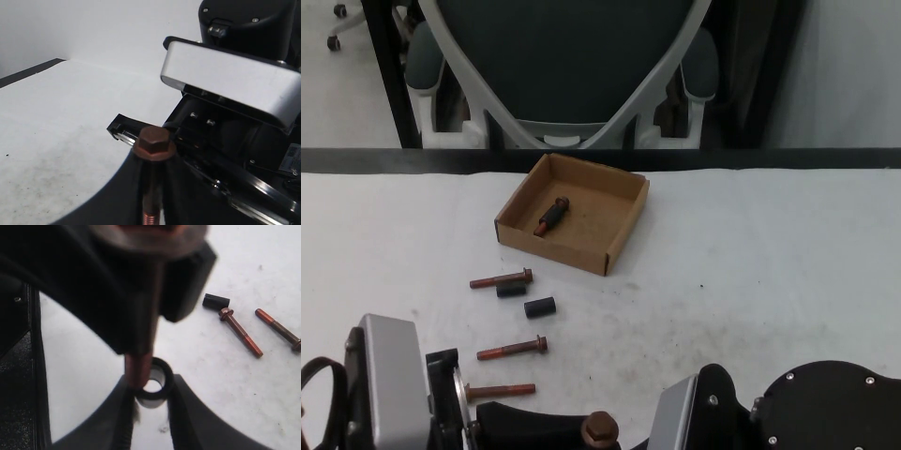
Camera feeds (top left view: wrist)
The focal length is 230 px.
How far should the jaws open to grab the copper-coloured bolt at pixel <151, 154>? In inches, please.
approx. 0.8 inches
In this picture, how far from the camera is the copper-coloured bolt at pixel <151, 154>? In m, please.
approx. 0.104 meters
